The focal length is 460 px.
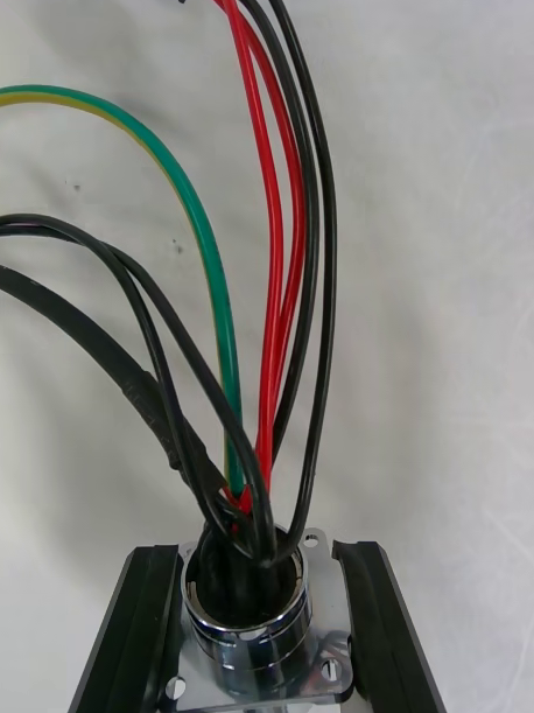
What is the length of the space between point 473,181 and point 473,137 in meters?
0.011

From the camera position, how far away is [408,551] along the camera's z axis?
0.381ft

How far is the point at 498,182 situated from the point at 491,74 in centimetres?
2.8

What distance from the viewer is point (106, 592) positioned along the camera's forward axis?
4.68 inches

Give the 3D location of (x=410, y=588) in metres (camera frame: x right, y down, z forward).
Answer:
(0.037, 0.059, 0.116)

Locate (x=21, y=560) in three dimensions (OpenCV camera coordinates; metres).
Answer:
(-0.064, 0.054, 0.120)

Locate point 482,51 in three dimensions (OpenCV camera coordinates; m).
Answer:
(0.054, -0.077, 0.114)

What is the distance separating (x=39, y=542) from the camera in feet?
0.392

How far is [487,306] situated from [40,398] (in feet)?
0.384

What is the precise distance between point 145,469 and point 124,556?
2.3cm

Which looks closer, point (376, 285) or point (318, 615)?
point (318, 615)

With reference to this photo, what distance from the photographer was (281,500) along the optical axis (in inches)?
4.66

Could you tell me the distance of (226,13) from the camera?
106mm

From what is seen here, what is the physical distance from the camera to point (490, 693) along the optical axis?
11.6 centimetres

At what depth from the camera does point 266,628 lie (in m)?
0.085

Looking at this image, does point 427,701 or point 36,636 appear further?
point 36,636

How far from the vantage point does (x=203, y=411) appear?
0.388 feet

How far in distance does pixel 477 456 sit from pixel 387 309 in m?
0.044

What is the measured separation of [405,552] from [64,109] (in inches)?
5.67

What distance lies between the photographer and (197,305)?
11.7cm
